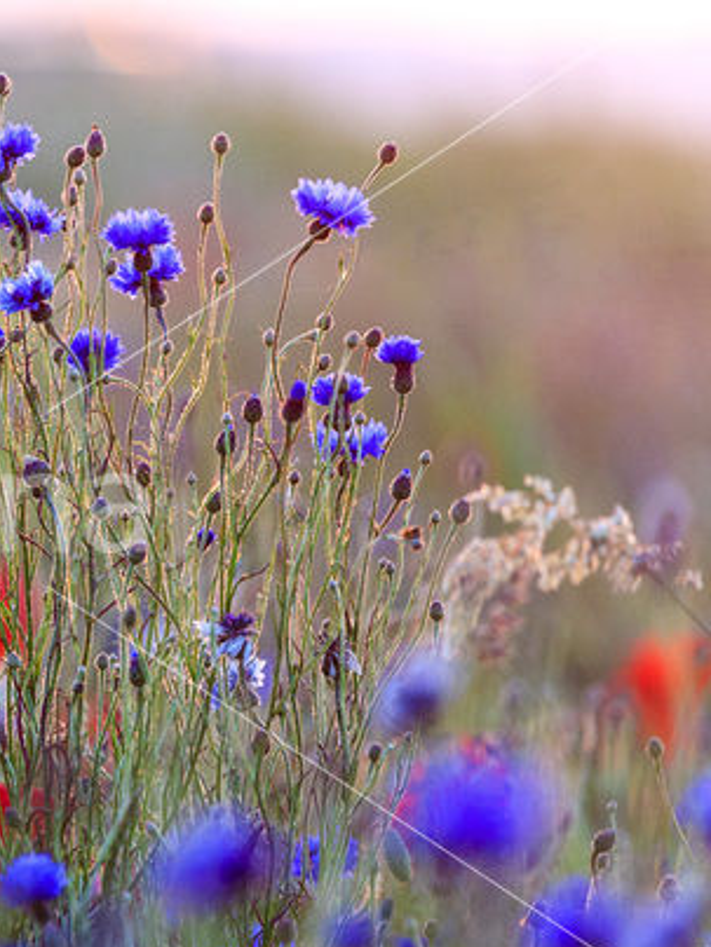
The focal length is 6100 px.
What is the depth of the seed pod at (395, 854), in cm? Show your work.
Edges: (388, 828), (407, 881)
Actual size ~ 2.7 cm
Size in pixels = sqrt((407 - 388)**2 + (881 - 828)**2) = 56 px
Depth = focal length * actual size / size in pixels = 6100 * 2.7 / 56 = 294.1 cm
